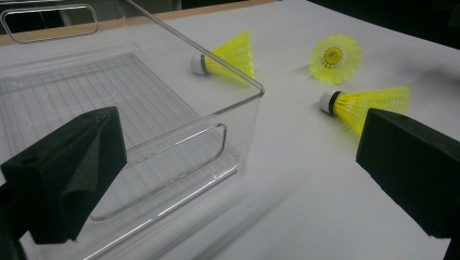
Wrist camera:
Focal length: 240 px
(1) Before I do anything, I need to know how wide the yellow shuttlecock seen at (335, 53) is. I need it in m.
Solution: I'd say 0.062 m.
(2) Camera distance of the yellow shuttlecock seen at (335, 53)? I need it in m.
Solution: It's 0.315 m away.
